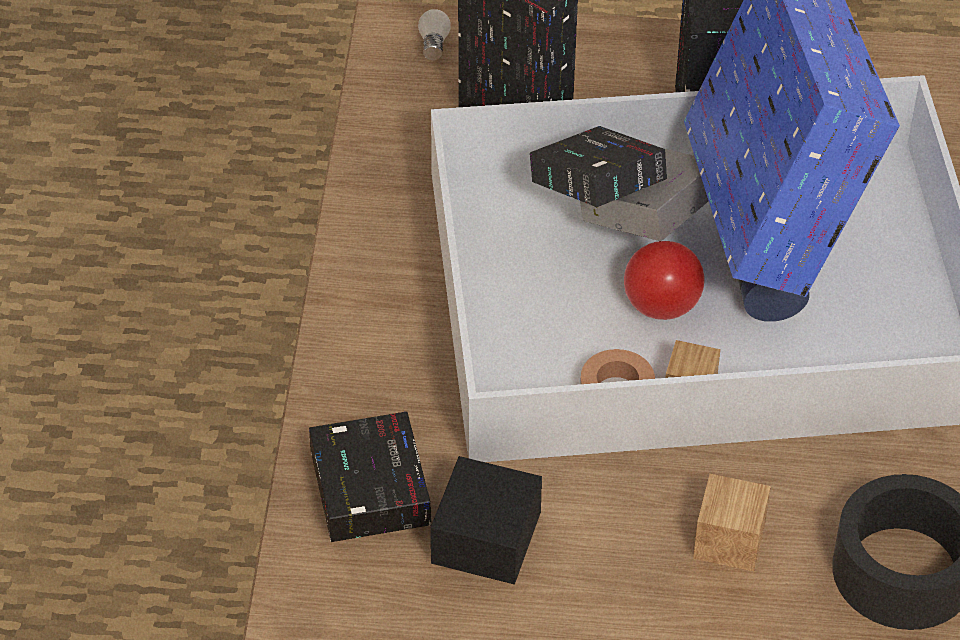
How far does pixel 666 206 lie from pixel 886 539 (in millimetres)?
308

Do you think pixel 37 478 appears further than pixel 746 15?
Yes

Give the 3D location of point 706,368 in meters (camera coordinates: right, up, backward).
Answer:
(0.169, -0.036, -1.920)

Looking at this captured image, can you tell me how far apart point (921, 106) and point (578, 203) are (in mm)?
287

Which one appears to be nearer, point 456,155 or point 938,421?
point 938,421

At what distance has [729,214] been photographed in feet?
6.26

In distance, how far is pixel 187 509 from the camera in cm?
306.1

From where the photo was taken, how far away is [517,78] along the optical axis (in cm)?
206.5

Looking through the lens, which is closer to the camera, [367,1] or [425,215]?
[425,215]

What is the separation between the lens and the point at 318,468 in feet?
6.12

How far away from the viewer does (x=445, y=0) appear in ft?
12.01

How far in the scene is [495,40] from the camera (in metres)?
2.05

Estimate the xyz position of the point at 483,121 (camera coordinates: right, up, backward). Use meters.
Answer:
(0.003, 0.159, -2.056)

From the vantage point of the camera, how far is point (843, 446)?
6.298 feet

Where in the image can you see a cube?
[731, 522]

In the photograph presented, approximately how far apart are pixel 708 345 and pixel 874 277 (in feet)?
0.50

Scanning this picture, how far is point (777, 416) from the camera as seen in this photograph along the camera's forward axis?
1903 mm

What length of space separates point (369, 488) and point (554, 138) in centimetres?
37.6
